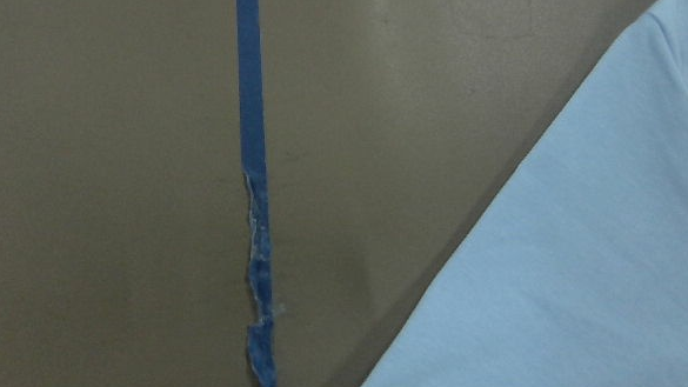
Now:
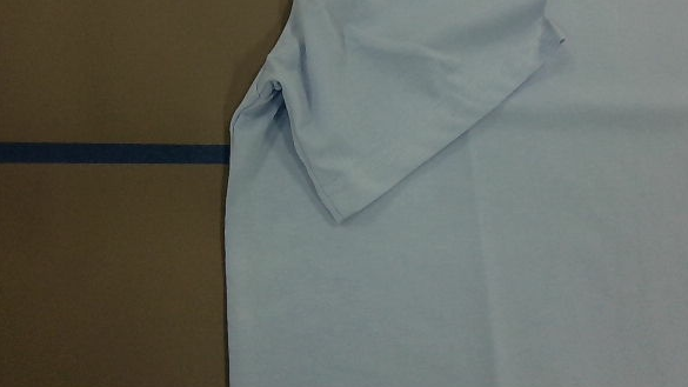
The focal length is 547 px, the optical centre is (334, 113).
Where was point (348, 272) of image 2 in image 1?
out of view
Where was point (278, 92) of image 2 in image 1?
out of view
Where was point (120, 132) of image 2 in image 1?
out of view
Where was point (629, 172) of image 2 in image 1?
out of view
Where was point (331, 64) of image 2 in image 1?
out of view
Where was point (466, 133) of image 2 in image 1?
out of view
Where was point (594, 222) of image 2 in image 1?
out of view
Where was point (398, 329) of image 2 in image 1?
out of view
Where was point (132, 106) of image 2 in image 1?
out of view
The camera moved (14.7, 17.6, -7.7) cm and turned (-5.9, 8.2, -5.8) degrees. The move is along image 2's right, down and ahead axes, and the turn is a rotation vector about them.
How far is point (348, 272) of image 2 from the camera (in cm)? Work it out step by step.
Same point in image 1: out of view, so can't triangulate
Depth ≈ 28.5 cm
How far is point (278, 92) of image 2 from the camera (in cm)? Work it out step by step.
Same point in image 1: out of view, so can't triangulate
Depth ≈ 29.6 cm
